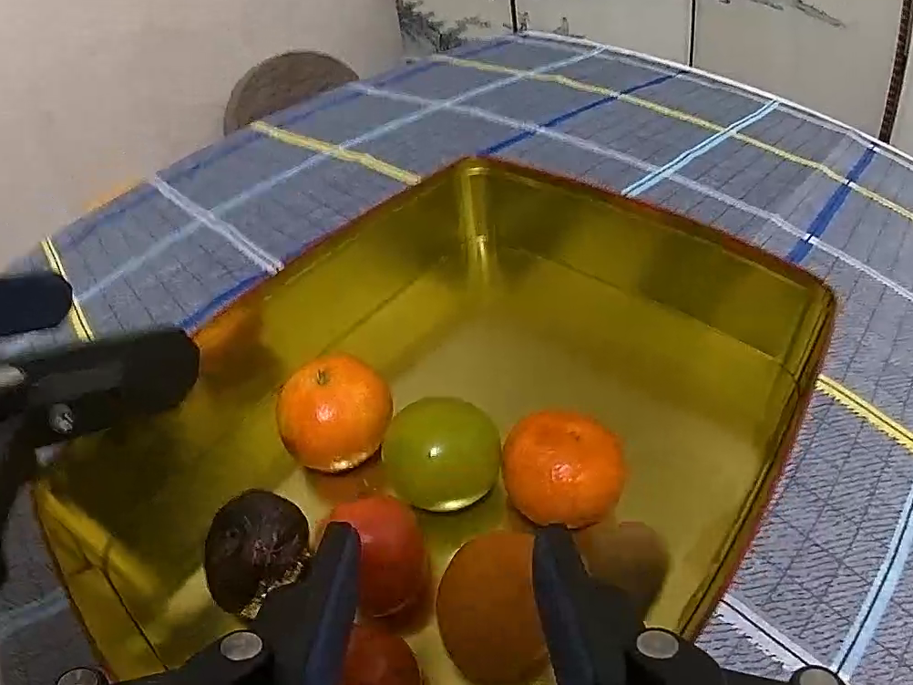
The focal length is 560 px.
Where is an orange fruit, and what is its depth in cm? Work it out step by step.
Location: (333, 410)
Edges: (292, 455), (374, 372)
Size in the image = √((374 − 292)² + (455 − 372)²) = 117 px
Real size ≈ 3.9 cm
Distance from the camera = focal length × real size / size in the image = 560 × 3.9 / 117 = 18.7 cm
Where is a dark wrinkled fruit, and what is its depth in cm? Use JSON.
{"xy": [256, 546], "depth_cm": 15.0}
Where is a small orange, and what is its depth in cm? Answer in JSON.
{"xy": [489, 625], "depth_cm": 13.4}
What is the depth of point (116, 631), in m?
0.136
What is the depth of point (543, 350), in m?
0.224
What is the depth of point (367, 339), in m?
0.241
